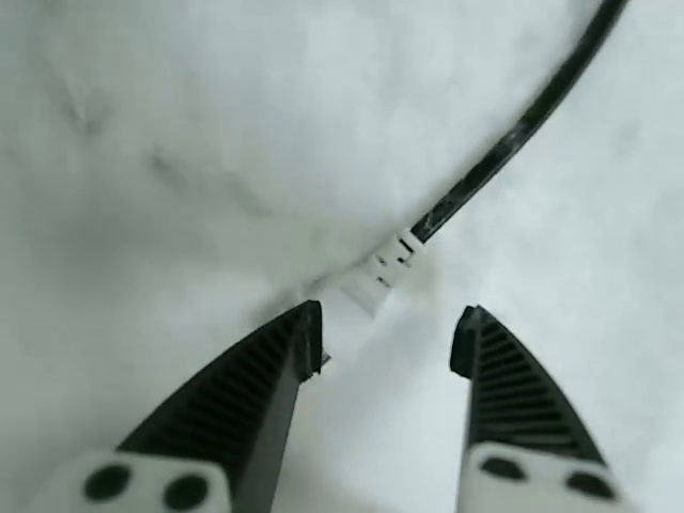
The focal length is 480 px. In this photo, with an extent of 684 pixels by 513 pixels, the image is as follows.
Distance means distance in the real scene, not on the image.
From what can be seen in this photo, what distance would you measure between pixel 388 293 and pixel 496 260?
31mm

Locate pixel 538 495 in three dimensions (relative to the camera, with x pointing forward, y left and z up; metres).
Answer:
(0.071, -0.027, -0.035)

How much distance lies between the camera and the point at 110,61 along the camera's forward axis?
0.113m

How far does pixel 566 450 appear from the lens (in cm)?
8.0

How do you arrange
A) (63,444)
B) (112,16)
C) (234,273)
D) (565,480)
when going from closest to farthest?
1. (565,480)
2. (112,16)
3. (234,273)
4. (63,444)

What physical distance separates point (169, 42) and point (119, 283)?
68 millimetres

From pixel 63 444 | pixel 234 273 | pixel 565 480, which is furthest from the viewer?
pixel 63 444

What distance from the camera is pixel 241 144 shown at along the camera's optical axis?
0.120 metres

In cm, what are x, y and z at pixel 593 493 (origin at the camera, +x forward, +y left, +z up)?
(7.1, -3.6, -3.5)

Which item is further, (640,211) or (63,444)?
(63,444)

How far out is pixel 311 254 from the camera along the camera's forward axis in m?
0.133

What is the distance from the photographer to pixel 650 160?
119mm

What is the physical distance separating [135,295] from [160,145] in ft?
0.150

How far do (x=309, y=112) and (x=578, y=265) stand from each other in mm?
82

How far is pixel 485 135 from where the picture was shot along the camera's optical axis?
0.385 ft

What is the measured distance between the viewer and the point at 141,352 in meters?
0.148

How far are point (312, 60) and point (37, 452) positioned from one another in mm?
162

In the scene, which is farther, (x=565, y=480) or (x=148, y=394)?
(x=148, y=394)

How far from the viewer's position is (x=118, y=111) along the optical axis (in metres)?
0.118

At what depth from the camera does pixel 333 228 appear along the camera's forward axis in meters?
0.129

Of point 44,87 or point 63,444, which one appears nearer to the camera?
point 44,87

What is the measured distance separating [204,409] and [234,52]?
7.9 centimetres

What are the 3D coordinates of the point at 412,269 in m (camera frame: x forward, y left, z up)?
(0.133, -0.017, -0.004)
